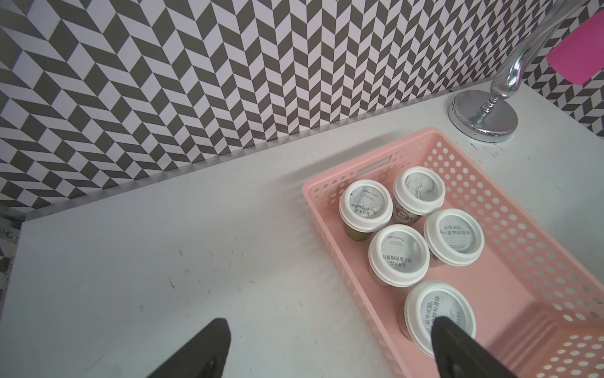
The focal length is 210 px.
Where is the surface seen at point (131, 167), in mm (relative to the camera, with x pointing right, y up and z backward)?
(-336, 56, -378)

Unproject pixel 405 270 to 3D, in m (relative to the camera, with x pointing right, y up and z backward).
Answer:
(0.102, -0.075, -0.248)

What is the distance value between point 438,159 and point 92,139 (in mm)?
555

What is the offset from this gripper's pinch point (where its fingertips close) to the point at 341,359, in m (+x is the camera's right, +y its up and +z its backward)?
(0.029, -0.136, -0.171)

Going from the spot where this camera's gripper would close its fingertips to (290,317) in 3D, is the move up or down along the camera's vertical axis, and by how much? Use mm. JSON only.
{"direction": "down", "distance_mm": 97}

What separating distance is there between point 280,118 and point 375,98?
0.756 feet

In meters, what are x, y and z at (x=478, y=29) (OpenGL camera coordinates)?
(0.350, 0.355, -0.465)

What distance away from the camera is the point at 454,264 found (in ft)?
0.871

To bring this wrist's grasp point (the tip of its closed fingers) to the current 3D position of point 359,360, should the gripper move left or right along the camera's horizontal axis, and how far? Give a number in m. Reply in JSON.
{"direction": "right", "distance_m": 0.051}

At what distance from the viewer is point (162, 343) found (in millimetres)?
268

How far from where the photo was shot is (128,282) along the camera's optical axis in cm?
30.2

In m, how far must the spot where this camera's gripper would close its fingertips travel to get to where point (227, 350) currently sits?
0.042

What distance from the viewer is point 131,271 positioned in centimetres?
30.9

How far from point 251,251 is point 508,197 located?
38.2cm

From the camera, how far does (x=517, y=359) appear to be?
273 millimetres

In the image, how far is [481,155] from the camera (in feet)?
1.495

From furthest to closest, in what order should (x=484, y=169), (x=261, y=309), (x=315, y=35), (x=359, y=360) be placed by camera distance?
(x=484, y=169)
(x=315, y=35)
(x=261, y=309)
(x=359, y=360)

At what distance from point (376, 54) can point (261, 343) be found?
1.626 feet

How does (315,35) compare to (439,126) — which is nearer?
(315,35)

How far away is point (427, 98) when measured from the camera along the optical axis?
55.8 centimetres

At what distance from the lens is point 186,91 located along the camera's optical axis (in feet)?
1.063

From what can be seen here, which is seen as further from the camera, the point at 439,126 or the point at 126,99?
the point at 439,126

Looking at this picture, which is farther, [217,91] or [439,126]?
[439,126]

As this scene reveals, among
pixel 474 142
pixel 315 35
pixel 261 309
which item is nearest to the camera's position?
pixel 261 309

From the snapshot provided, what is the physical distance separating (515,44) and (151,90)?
0.829 metres

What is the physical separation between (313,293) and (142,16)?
15.18 inches

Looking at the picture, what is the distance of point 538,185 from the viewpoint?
420 mm
